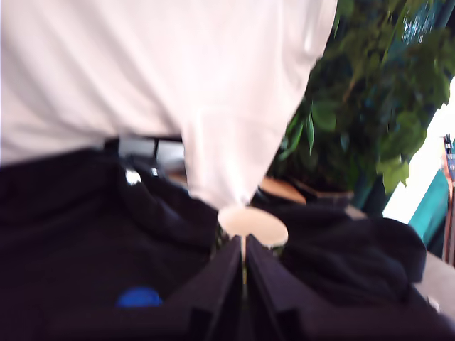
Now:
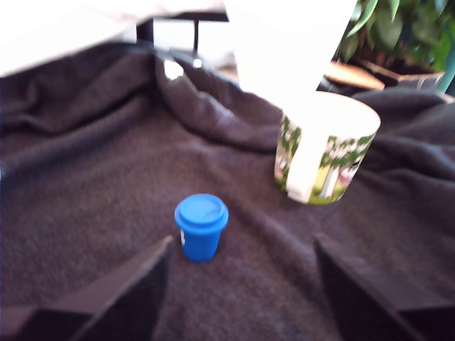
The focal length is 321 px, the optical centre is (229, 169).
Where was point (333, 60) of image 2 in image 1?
[268, 176]
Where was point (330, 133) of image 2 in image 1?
hidden
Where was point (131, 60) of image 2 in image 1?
[97, 167]
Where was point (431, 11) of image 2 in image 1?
[340, 148]
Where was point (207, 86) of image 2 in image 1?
[160, 191]
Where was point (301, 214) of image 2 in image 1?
hidden
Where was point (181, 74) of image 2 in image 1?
[139, 180]
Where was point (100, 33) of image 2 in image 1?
[76, 143]
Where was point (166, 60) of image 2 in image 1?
[128, 169]
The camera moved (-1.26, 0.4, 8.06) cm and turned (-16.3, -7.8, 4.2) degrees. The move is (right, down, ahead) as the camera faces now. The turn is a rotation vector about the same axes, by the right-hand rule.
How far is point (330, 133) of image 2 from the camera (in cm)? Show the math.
Match in image 1: hidden, so can't triangulate
Estimated depth ~ 24.8 cm
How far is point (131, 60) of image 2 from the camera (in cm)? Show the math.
Match in image 1: (97, 167)
Lens distortion: small
With the camera's turn undone = (97, 167) rotated by (16.3, 7.8, -4.2) degrees = (139, 83)
Parallax in y = 83 - 60 = 23 px
Pixels from centre = 83 - 169 = -86 px
Depth = (focal length * move down - pixels from centre * move ahead) / parallax = (321 * 0.4 - (-86) * 8.06) / 23 = (128.4 - (-693.16)) / 23 = 821.56 / 23 = 35.7 cm
